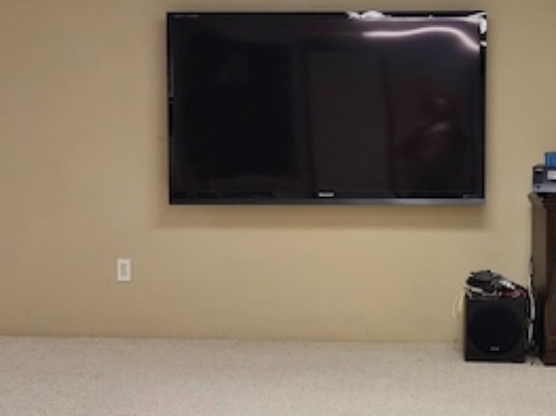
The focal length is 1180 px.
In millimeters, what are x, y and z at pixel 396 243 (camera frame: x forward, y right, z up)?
(6394, 645, -196)

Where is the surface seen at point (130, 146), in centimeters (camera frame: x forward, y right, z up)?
(651, -80, 33)

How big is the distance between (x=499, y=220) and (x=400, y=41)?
110 cm

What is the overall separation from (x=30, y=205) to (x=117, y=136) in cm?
62

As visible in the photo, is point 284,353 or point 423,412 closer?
point 423,412

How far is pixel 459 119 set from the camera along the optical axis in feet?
20.4

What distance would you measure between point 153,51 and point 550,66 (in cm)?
213

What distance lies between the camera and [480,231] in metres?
6.33

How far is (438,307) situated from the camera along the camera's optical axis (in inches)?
252

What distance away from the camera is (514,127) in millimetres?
6278

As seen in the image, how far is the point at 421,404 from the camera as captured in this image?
5.24 metres

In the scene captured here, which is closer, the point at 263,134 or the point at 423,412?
the point at 423,412

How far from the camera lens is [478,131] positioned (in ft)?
20.4

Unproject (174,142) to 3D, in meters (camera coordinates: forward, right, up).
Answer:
(6.38, -0.55, 0.35)

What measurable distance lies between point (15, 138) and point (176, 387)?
1850 mm

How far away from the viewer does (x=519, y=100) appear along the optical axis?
20.6 feet

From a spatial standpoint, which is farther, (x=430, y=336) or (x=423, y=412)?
(x=430, y=336)

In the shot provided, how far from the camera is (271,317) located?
6.51 meters

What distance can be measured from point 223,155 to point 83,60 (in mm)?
929

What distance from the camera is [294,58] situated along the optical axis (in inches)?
247

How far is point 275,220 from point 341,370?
39.9 inches
